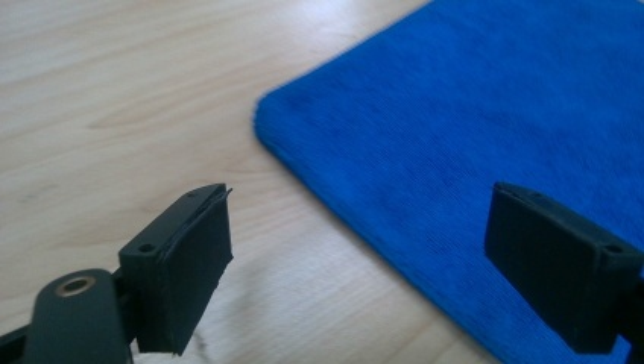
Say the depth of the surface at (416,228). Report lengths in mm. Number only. 148
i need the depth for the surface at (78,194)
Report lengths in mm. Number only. 143
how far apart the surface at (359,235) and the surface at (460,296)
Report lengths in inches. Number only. 1.9
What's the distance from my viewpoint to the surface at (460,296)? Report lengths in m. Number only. 0.136
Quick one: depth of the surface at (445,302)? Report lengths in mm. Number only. 134
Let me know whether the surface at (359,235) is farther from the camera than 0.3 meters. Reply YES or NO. NO
